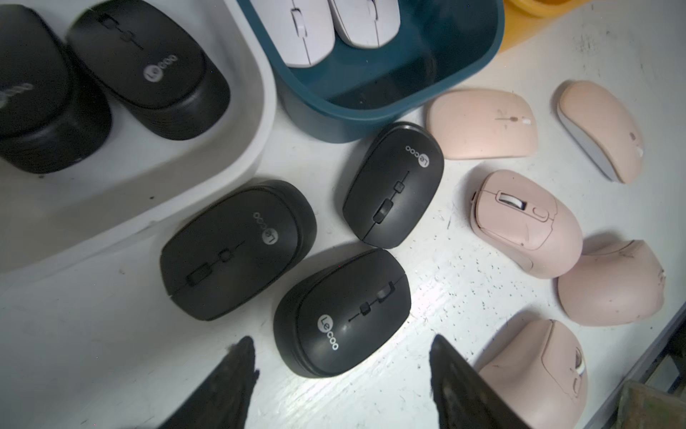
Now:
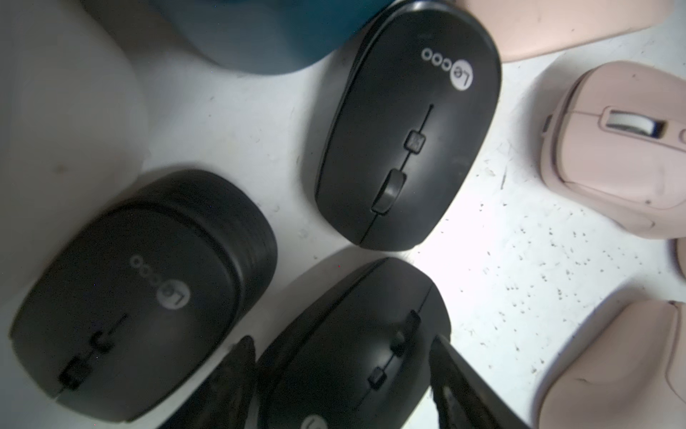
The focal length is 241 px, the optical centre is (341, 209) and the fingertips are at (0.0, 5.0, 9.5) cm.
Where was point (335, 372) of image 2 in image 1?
[345, 295]
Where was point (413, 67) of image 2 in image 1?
[400, 153]
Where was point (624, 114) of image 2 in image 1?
[507, 195]
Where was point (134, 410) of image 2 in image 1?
[216, 311]
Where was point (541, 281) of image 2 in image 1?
[471, 293]
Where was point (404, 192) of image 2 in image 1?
[391, 213]
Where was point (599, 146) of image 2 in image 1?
[495, 209]
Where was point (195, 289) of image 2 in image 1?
[280, 236]
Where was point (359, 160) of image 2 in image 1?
[370, 191]
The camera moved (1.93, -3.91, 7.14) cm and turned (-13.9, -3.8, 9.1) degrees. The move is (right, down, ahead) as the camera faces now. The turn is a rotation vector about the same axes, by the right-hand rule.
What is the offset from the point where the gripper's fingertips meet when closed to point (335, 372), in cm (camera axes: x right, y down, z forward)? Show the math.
Match in image 1: (345, 295)
Lens distortion: small
Without the rotation = (345, 295) rotated by (13.9, 3.8, -9.1) degrees = (369, 231)
Shift in y = 231 - 372 = -141 px
Pixels from centre = 231 - 209 = 22 px
Depth = (focal length * move down - pixels from centre * move ahead) / shift = (241 * (-3.91) - 22 * 7.14) / (-141) = (-942.31 - 157.08) / (-141) = -1099.39 / (-141) = 7.8 cm
Right of the camera ≈ -0.2 cm
Down from the camera ≈ 4.9 cm
From the fingertips = (right, down, depth) - fingertips = (-0.2, 4.9, 7.8) - (0.0, 5.0, 9.5) = (-0.2, -0.1, -1.7) cm
Between the fingers? yes
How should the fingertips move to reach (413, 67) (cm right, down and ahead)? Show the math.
Match in image 1: (400, 153)
Lens distortion: small
Without the rotation = (400, 153) rotated by (13.9, 3.8, -9.1) degrees = (408, 73)
Shift in y = 73 - 67 = 6 px, too small to triangulate
Depth by eye ≈ 8.2 cm
Right of the camera ≈ 2.5 cm
Down from the camera ≈ -4.5 cm
From the fingertips = (right, down, depth) - fingertips = (2.5, -4.5, 8.2) - (0.0, 5.0, 9.5) = (2.5, -9.5, -1.3) cm
Between the fingers? no
